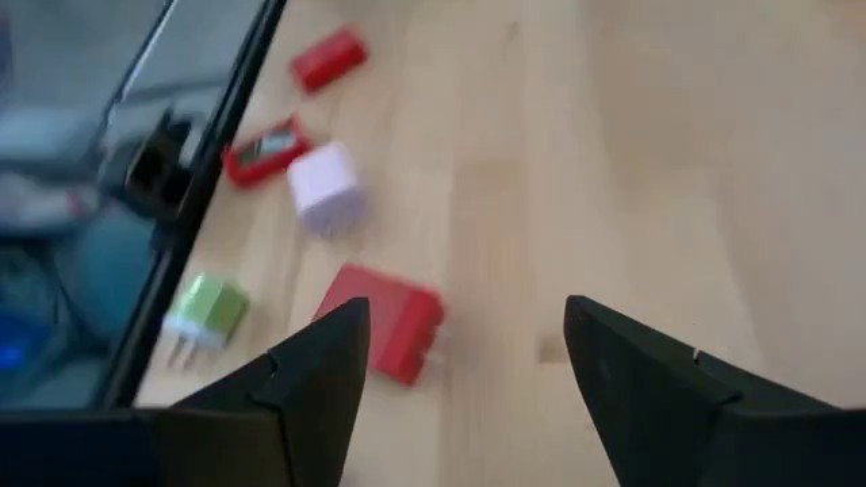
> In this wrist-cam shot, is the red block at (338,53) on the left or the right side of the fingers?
Pretty sure it's left.
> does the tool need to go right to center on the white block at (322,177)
No
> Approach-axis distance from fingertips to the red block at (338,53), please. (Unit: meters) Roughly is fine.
Still 0.29 m.
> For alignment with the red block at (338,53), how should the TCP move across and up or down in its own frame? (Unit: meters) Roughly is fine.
Move the gripper 0.09 m left and 0.07 m up.
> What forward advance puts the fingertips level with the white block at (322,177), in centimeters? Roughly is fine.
About 17 cm along the axis.
